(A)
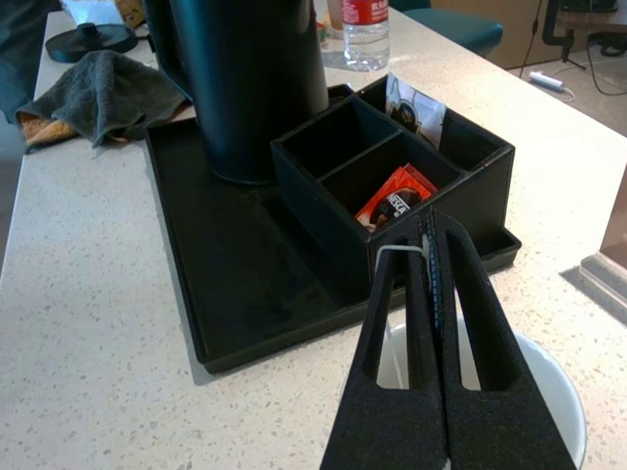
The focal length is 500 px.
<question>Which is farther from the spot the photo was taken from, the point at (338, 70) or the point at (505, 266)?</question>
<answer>The point at (338, 70)</answer>
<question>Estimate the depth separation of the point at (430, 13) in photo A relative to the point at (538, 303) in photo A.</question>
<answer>~53.9 inches</answer>
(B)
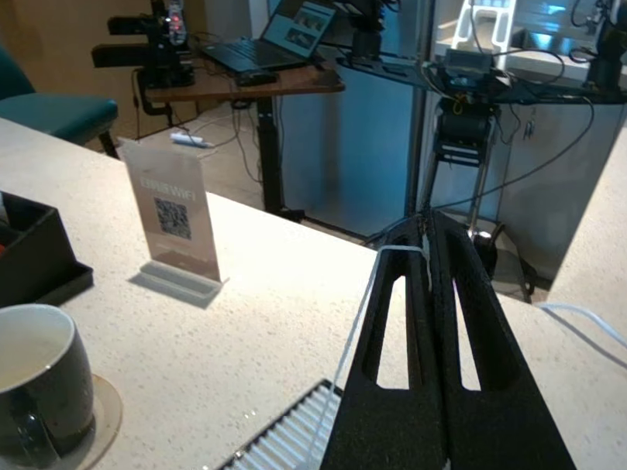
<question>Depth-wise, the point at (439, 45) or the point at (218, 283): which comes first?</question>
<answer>The point at (218, 283)</answer>
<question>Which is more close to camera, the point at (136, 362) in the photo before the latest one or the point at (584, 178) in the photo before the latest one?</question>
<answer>The point at (136, 362) in the photo before the latest one</answer>
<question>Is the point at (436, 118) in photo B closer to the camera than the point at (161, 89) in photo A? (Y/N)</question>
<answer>N</answer>
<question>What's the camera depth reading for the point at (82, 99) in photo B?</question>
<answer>~73.2 inches</answer>
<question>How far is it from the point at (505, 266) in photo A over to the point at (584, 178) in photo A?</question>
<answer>~6.1 inches</answer>
